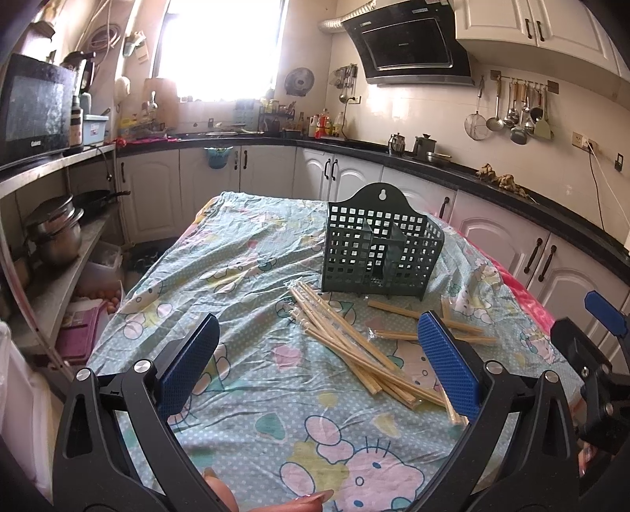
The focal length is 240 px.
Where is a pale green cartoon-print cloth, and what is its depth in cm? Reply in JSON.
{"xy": [276, 414], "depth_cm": 18.4}
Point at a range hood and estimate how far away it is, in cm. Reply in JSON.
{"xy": [416, 54], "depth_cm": 103.5}
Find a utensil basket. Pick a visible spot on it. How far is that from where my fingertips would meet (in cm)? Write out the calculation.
Where the fingertips would meet: at (314, 314), depth ≈ 13.1 cm
Utensil basket: at (384, 247), depth ≈ 34.6 cm
Forward = object depth - fingertip depth = 34.6 - 13.1 = 21.5 cm
Right of the fingertips ≈ 10.2 cm
Down from the fingertips ≈ -3.9 cm
Distance = √(forward² + right² + down²) = √(21.5² + 10.2² + (-3.9)²) = 24.1 cm
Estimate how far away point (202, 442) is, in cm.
14.2
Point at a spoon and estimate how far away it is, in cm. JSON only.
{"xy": [495, 123], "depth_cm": 90.7}
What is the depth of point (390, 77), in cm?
133.7
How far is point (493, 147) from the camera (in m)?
0.97
